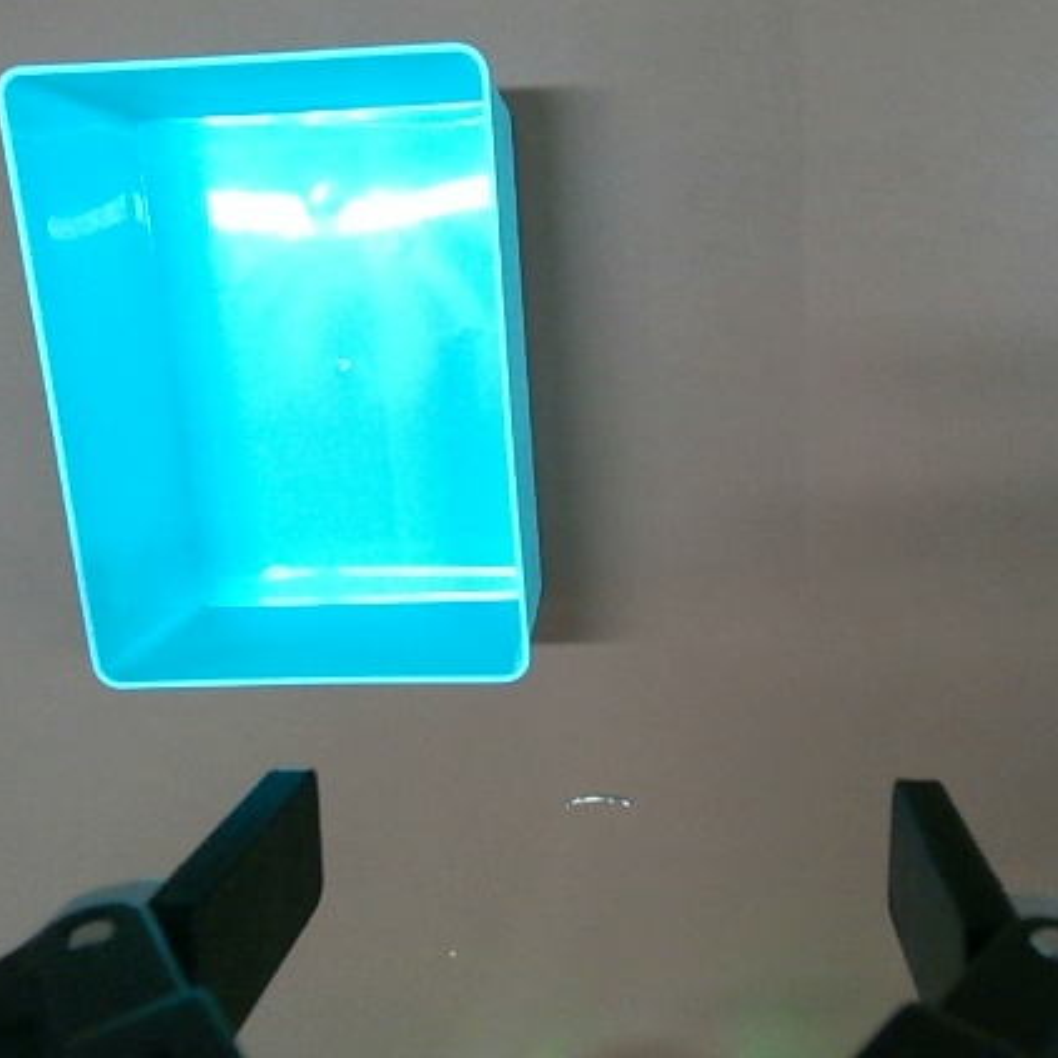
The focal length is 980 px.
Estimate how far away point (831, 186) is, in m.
0.561
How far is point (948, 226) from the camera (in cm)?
56.3
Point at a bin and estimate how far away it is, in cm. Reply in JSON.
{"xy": [272, 372], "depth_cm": 59.3}
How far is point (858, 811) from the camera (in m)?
0.640
